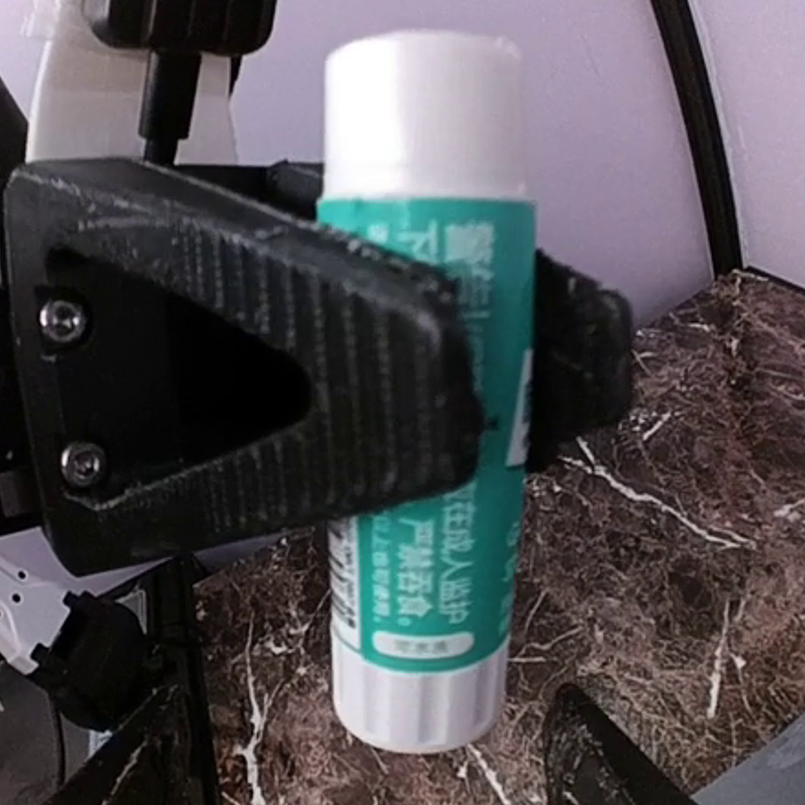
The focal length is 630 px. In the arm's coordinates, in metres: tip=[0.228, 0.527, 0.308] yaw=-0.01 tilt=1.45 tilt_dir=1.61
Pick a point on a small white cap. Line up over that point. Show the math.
Small white cap: at (424, 109)
Where the gripper would land: (367, 718)
Offset right in the picture: about 0.038 m
Offset up in the picture: about 0.010 m
Picture right, in the arm's axes = (cos(yaw), sin(yaw)) = (cos(-0.01), sin(-0.01)) = (1.000, -0.010)
Picture up, in the arm's axes = (-sin(yaw), cos(yaw)) = (0.010, 1.000)
Move = offset right * picture right + offset up * picture up = 0.038 * (1.000, -0.010) + 0.010 * (0.010, 1.000) = (0.038, 0.010) m
New position = tip + move = (0.228, 0.527) + (0.038, 0.010) = (0.266, 0.537) m
Distance to move = sqrt(0.038^2 + 0.010^2) = 0.039 m
Lined up before the move (within 0.02 m)? 0.039 >= 0.02, so no
